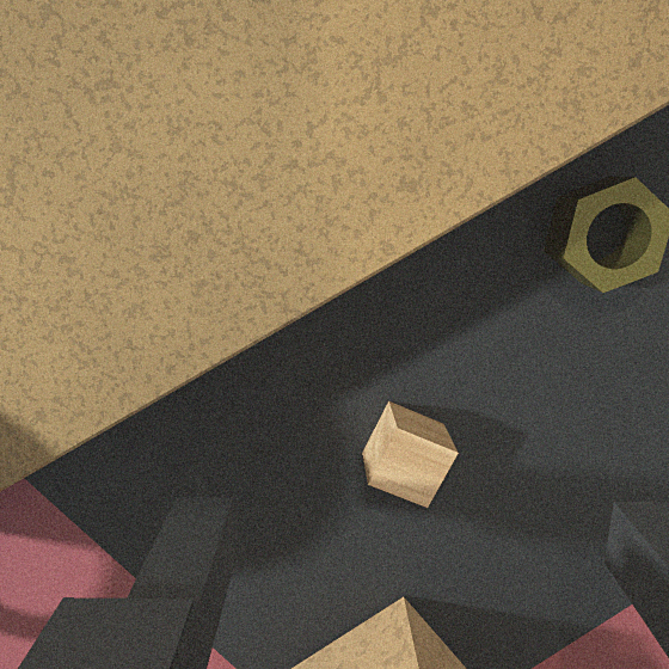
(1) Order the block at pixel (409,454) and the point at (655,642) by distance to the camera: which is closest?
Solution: Weighing the block at pixel (409,454) against the point at (655,642) for camera distance, the nearer is the block at pixel (409,454).
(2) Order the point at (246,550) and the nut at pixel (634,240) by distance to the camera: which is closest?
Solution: Weighing the point at (246,550) against the nut at pixel (634,240) for camera distance, the nearer is the nut at pixel (634,240).
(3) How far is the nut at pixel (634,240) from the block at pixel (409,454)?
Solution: The 3D distance between the nut at pixel (634,240) and the block at pixel (409,454) comes to 8.3 cm.
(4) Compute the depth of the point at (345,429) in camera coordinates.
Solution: The camera is separated from the point at (345,429) by 17.6 cm.
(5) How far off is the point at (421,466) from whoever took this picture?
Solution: From where the picture was taken, the point at (421,466) is about 15.9 cm away.
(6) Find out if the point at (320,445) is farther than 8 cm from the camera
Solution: Yes
